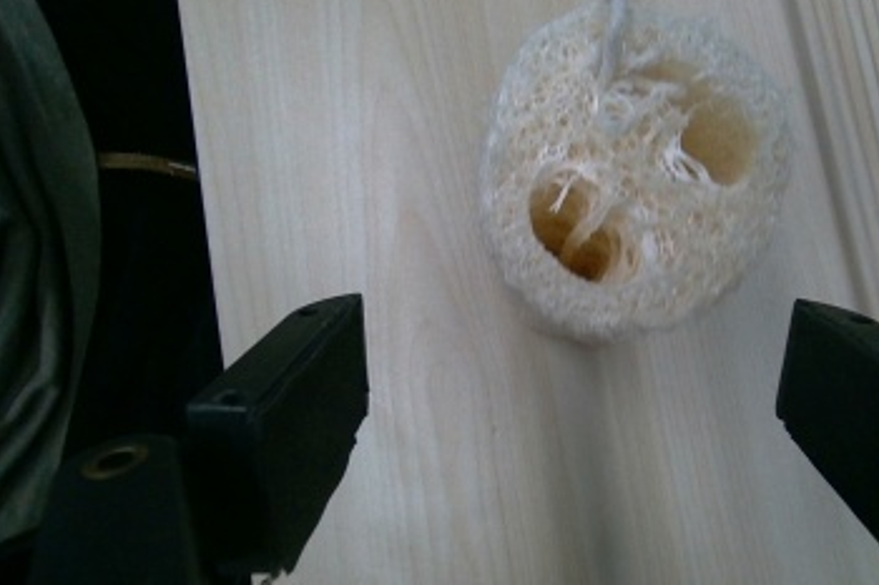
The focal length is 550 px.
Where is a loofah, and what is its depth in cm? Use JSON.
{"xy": [634, 171], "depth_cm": 10.1}
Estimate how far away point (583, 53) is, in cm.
10.0
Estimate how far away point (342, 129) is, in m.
0.187
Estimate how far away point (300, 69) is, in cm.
19.0
